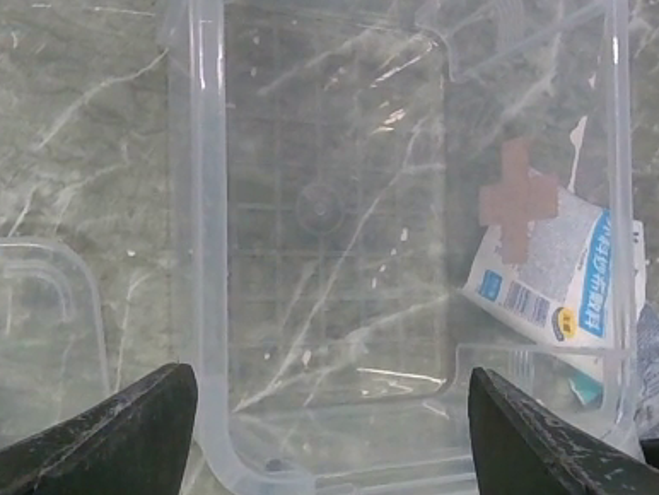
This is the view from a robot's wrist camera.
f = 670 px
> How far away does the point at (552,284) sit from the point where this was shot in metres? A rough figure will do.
0.36
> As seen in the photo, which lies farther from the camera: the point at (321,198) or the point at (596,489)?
point at (321,198)
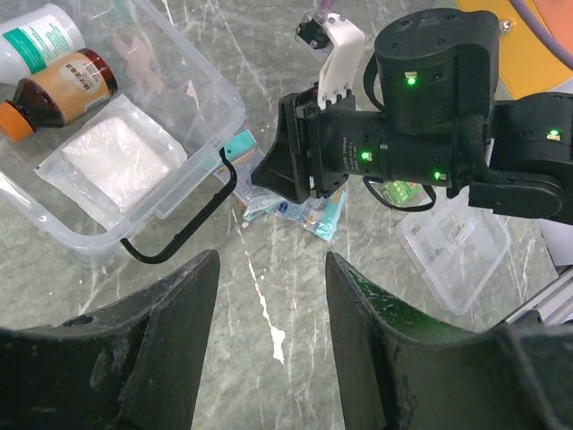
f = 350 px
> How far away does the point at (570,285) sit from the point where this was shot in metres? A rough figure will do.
0.67
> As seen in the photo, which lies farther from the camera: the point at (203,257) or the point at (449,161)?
point at (449,161)
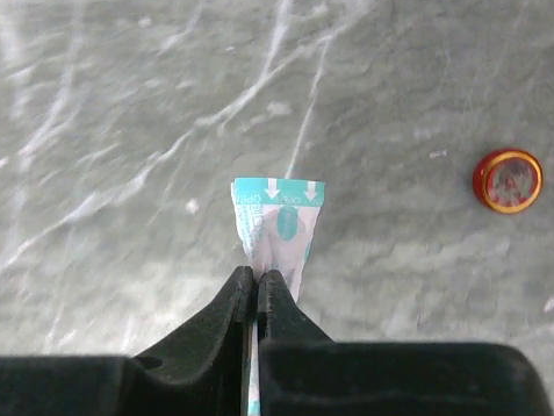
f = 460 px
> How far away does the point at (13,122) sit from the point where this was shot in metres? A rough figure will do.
0.19
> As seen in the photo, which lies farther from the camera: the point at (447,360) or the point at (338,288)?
point at (338,288)
